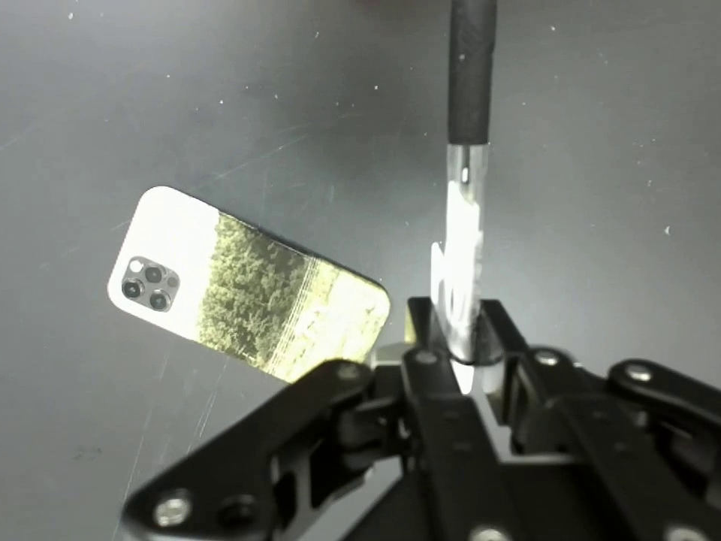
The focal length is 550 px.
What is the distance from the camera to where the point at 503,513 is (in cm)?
7.3

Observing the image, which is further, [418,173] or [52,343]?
[52,343]

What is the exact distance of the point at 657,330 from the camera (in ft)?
1.067

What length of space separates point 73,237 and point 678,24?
343 mm

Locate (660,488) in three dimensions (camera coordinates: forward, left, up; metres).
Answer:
(0.078, -0.042, -0.031)

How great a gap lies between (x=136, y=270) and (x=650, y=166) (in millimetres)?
289

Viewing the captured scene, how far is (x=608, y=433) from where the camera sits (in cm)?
9.4

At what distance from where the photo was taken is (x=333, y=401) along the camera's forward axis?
110 mm

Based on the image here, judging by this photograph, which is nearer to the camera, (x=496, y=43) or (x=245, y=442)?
(x=245, y=442)

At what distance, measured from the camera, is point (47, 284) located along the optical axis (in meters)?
0.317

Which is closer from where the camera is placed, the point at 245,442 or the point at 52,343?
the point at 245,442

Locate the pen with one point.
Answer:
(468, 188)

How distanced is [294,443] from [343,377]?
0.023m

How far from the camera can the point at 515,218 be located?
30.7cm

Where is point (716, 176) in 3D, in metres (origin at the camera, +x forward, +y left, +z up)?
(0.302, -0.194, 0.052)

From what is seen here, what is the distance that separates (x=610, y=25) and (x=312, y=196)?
0.178 m

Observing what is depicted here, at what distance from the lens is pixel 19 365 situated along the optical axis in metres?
0.330

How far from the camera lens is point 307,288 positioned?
1.014ft
